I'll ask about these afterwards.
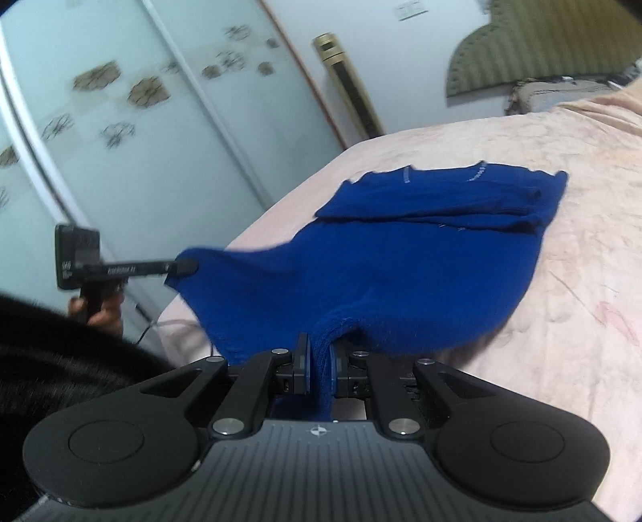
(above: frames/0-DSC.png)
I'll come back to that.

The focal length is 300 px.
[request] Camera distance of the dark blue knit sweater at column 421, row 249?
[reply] About 37.0 cm
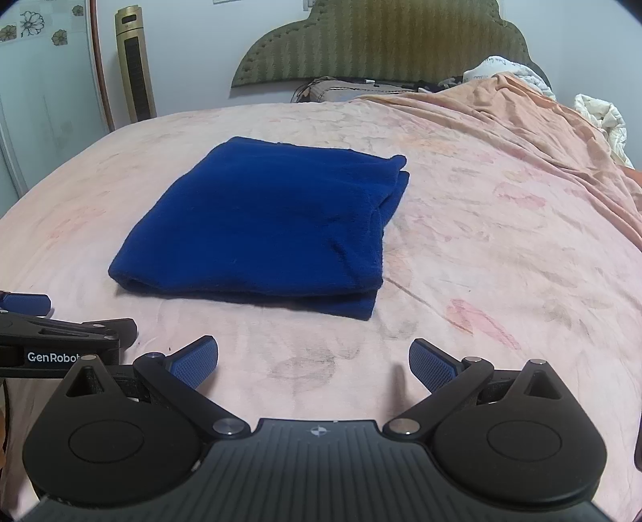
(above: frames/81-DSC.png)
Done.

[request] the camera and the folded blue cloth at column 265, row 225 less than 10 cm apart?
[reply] Nope
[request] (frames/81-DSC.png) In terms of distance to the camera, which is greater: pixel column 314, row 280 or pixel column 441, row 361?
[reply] Pixel column 314, row 280
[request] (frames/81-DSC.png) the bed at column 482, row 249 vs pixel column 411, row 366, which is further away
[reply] The bed at column 482, row 249
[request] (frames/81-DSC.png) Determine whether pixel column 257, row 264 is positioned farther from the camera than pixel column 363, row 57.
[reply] Nope
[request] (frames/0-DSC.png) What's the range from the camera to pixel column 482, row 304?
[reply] About 24.4 cm
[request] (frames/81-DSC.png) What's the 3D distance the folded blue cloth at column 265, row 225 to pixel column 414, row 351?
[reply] About 14.7 cm
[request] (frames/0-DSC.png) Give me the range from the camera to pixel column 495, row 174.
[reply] About 42.7 cm
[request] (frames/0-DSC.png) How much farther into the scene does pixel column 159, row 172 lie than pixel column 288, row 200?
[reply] About 13.0 cm
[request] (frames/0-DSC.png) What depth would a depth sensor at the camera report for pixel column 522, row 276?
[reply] About 24.9 cm
